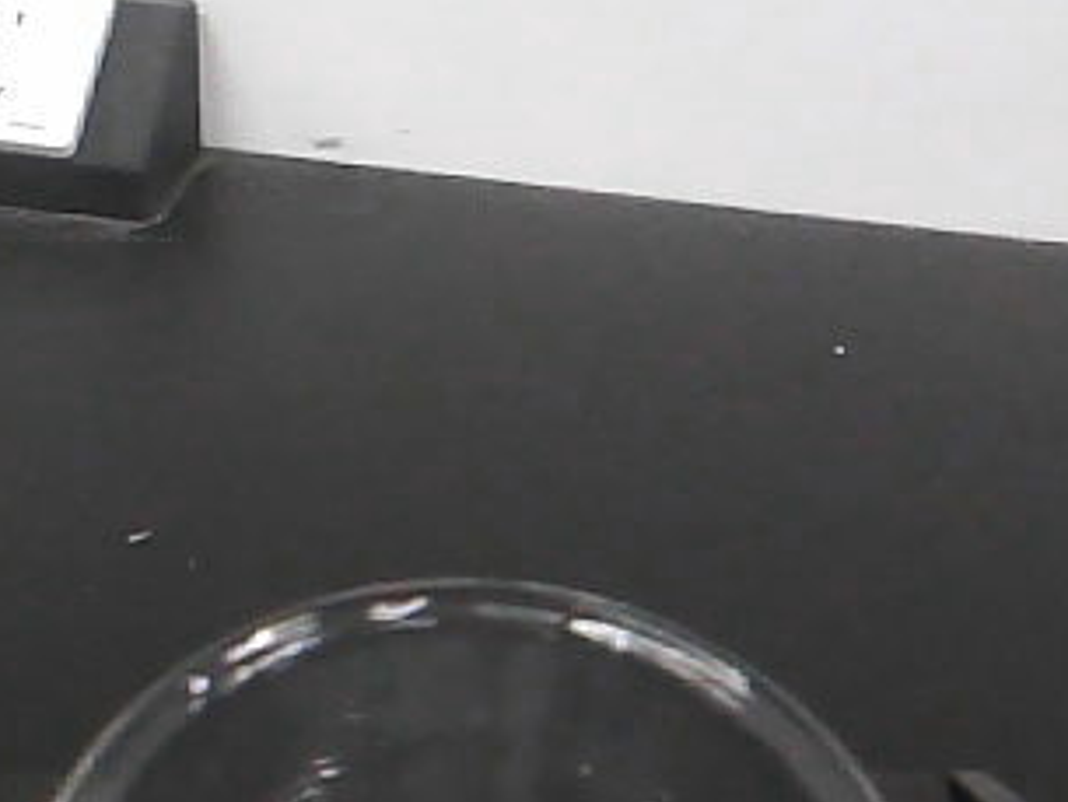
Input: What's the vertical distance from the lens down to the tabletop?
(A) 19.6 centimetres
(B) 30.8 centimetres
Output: B
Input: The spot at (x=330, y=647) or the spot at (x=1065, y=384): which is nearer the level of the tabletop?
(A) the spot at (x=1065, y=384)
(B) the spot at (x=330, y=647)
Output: A
